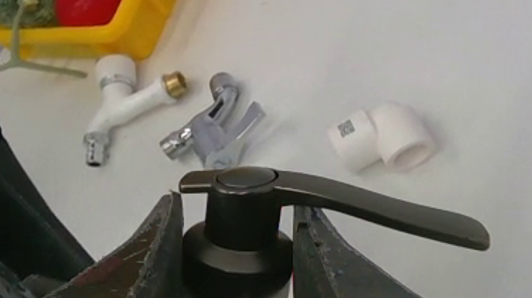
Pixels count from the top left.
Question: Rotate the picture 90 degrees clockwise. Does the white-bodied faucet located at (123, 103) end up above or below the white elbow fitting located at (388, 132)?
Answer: Above

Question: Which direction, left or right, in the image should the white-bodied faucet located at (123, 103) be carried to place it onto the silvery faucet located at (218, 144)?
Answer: Right

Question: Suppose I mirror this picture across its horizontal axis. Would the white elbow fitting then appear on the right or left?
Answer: Right

